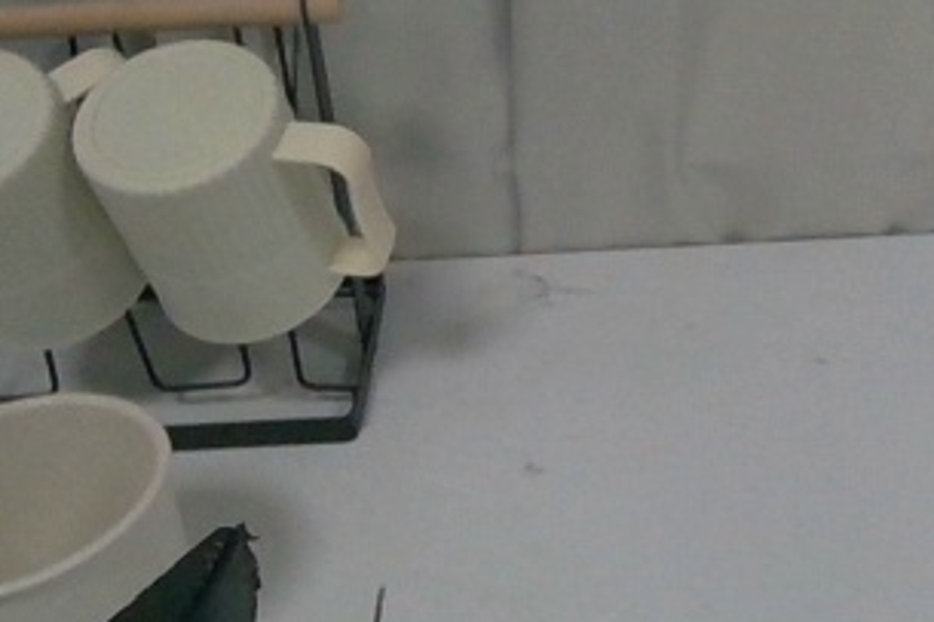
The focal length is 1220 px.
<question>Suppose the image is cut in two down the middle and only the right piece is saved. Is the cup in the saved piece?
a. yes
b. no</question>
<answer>b.</answer>
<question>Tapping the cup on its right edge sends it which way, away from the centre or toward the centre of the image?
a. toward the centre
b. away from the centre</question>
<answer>b.</answer>
